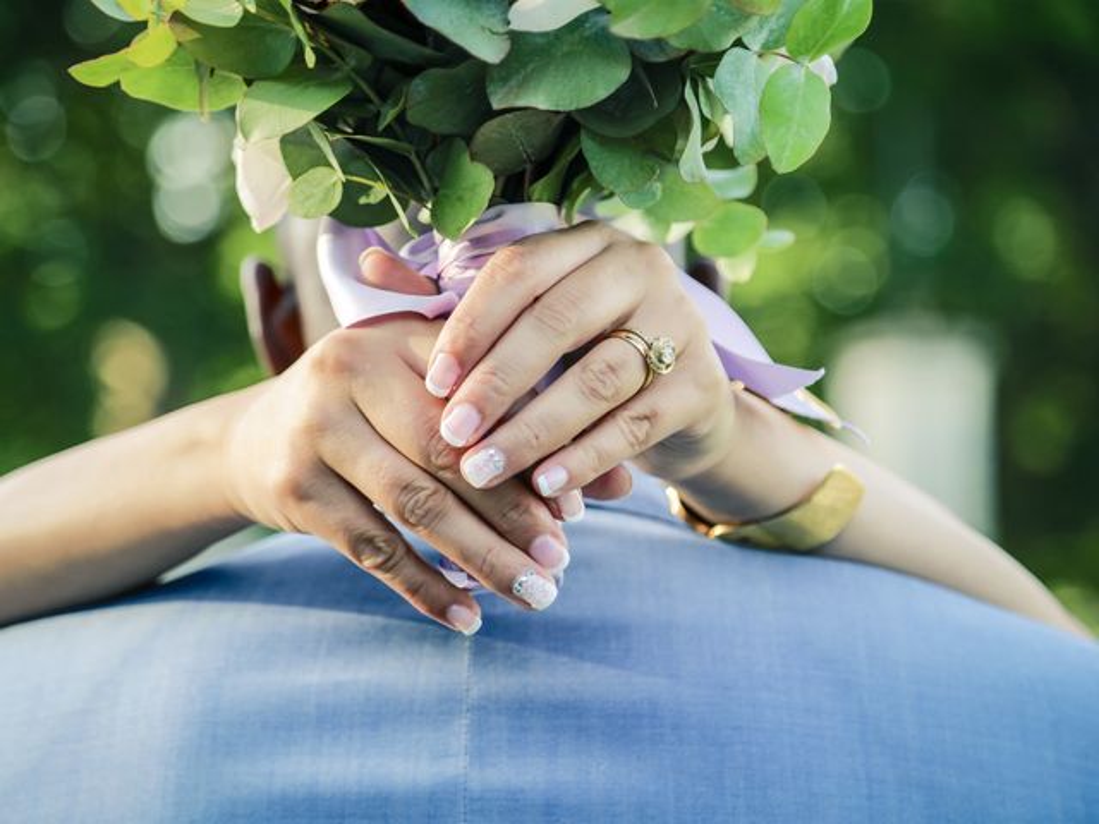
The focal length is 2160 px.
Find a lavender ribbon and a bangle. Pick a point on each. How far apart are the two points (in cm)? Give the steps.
Lavender ribbon: at (467, 265), depth: about 64.6 cm
Bangle: at (792, 519), depth: about 71.0 cm
Difference across the image: about 13.1 cm
Depth difference = 71.0 - 64.6 = 6.4 cm
Straight-line distance = sqrt(difference across the image^2 + depth difference^2) = sqrt(13.1^2 + 6.4^2) = 14.6 cm
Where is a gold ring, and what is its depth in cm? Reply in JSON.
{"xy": [649, 352], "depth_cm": 62.9}
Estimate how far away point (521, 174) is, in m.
0.650
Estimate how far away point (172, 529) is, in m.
0.679
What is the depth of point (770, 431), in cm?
71.2
